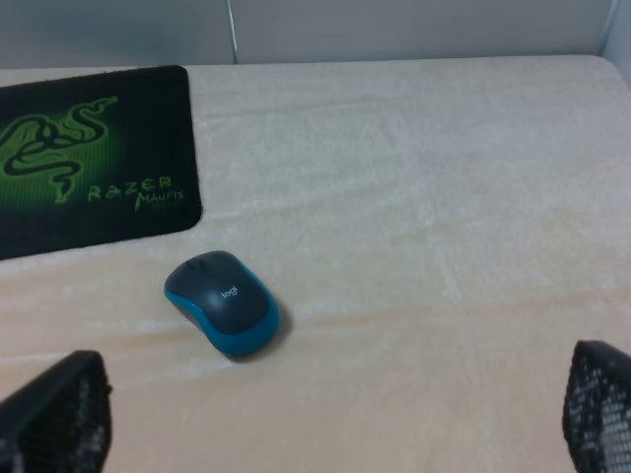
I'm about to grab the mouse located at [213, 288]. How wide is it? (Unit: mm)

53 mm wide.

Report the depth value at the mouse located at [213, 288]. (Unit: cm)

About 40.2 cm from the camera.

